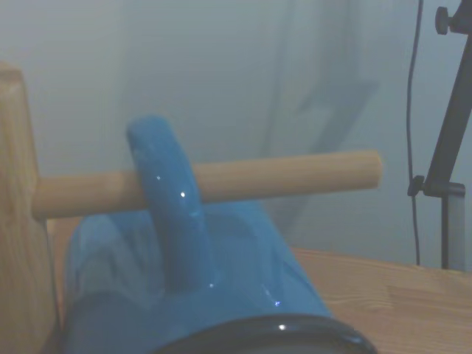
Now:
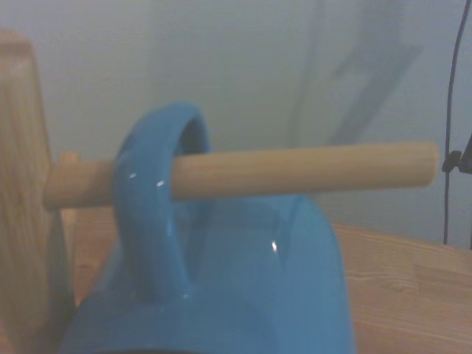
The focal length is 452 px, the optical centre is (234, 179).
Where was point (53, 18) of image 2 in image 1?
[23, 65]
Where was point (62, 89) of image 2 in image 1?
[32, 133]
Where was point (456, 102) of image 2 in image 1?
[415, 130]
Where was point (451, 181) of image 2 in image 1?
[418, 206]
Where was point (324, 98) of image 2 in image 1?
[292, 131]
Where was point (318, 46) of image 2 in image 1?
[283, 83]
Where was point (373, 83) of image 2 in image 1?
[337, 115]
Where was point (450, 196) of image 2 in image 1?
[419, 221]
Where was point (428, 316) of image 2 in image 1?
[404, 334]
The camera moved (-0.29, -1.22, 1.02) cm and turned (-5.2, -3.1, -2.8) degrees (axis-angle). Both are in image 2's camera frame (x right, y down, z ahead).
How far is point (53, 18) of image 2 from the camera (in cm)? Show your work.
Same point in image 1: (23, 65)
Lens distortion: small
Without the rotation = (23, 65) rotated by (5.2, 3.1, 2.8) degrees = (53, 14)
Shift in y = 14 - 18 = -4 px, too small to triangulate
Estimated depth ≈ 74.7 cm
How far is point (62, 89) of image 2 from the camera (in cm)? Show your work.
Same point in image 1: (32, 133)
Lens distortion: small
Without the rotation = (32, 133) rotated by (5.2, 3.1, 2.8) degrees = (61, 83)
Shift in y = 83 - 89 = -6 px, too small to triangulate
Estimated depth ≈ 81.3 cm
